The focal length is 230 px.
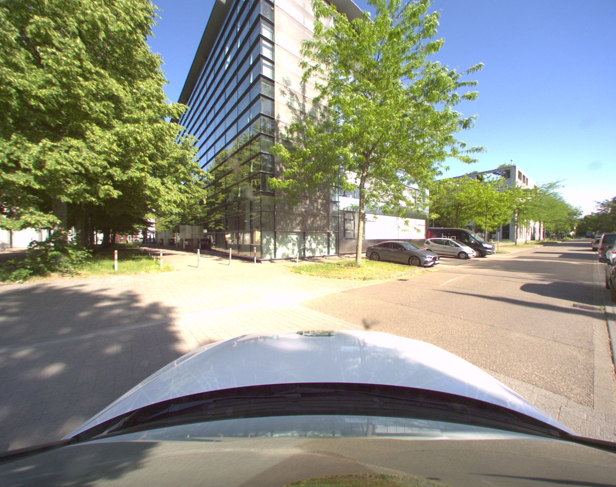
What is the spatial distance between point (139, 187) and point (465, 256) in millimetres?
21516

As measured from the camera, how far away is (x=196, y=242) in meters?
27.0

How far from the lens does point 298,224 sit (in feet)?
48.0

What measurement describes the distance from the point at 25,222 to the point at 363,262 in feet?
43.2

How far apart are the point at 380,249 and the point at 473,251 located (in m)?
8.70

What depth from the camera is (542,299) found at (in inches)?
253

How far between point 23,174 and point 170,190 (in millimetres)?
5781

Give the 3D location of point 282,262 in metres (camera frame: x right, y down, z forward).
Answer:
(-1.73, 1.16, 13.33)

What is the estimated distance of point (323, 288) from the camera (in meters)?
7.76

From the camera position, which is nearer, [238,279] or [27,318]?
[27,318]

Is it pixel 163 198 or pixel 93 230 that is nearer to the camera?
pixel 163 198

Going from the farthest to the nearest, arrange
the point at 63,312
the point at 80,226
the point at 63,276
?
the point at 80,226, the point at 63,276, the point at 63,312

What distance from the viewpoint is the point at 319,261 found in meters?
14.0

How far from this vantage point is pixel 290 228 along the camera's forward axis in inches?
561

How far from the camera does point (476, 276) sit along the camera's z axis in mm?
9870

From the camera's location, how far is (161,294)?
6581 mm

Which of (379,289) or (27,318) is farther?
(379,289)

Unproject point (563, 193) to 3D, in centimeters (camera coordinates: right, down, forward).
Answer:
(5434, -1044, 4994)

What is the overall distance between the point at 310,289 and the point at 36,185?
779 centimetres

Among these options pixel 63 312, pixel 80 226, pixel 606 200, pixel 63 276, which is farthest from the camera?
pixel 606 200

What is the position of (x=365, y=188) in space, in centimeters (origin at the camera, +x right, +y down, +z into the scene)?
(246, -244, 1068)

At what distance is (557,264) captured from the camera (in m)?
14.2

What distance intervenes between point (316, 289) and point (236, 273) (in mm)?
4083
